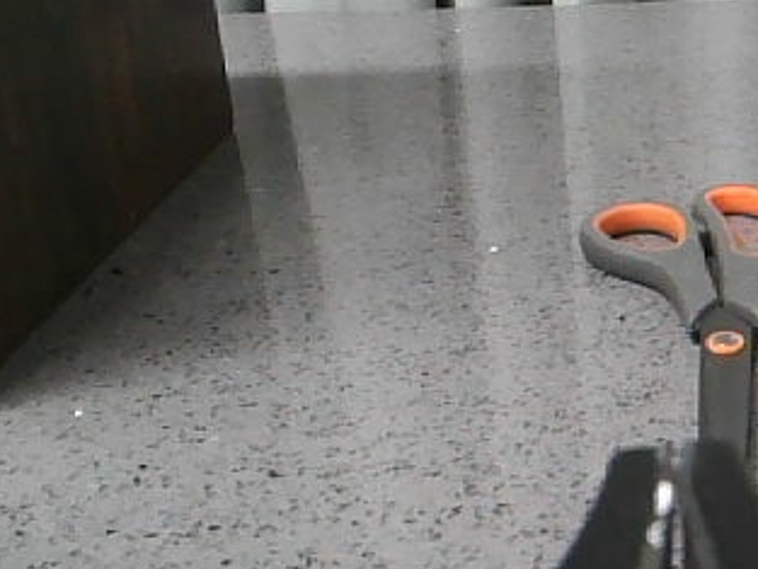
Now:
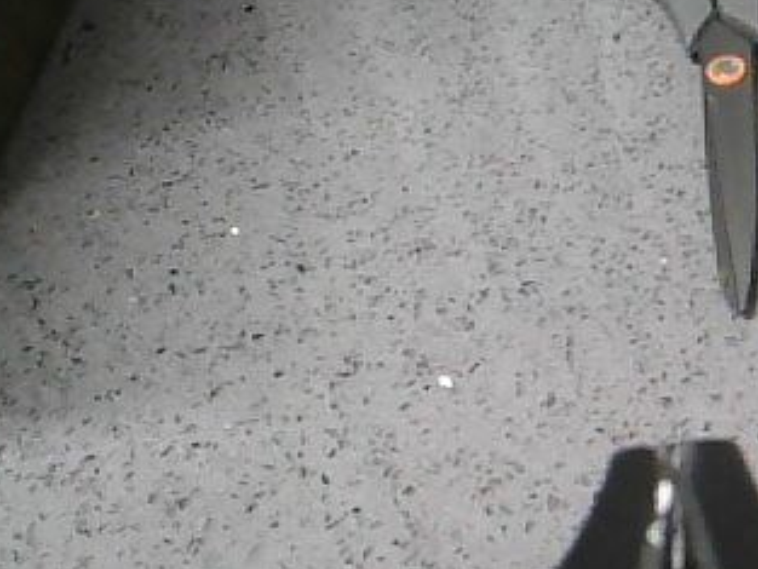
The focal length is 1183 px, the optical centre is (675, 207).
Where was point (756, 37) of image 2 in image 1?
[756, 322]
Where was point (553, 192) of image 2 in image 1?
[541, 432]
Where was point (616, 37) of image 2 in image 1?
[621, 318]
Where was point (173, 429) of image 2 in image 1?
out of view
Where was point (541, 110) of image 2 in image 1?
[540, 366]
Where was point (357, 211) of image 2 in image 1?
[340, 432]
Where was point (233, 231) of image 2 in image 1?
[212, 438]
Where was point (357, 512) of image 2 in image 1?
out of view
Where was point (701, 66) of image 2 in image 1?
[700, 342]
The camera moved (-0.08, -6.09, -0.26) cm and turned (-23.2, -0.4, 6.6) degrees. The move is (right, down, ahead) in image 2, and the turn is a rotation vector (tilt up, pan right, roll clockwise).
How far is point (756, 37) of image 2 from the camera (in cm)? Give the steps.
Match in image 1: (756, 322)
Lens distortion: small
With the camera's turn undone = (756, 322) rotated by (23.2, 0.4, -6.6) degrees = (753, -180)
Disparity in y = -180 - 37 = -217 px
Pixels from centre = -180 - 207 = -387 px
Depth = (focal length * move down - pixels from centre * move ahead) / disparity = (1183 * (-6.09) - (-387) * (-0.26)) / (-217) = (-7204.47 - 100.62) / (-217) = -7305.09 / (-217) = 33.7 cm
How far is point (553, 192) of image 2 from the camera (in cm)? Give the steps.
Match in image 1: (541, 432)
Lens distortion: small
With the camera's turn undone = (541, 432) rotated by (23.2, 0.4, -6.6) degrees = (548, -39)
Disparity in y = -39 - 192 = -231 px
Pixels from centre = -39 - 207 = -246 px
Depth = (focal length * move down - pixels from centre * move ahead) / disparity = (1183 * (-6.09) - (-246) * (-0.26)) / (-231) = (-7204.47 - 63.96) / (-231) = -7268.43 / (-231) = 31.5 cm
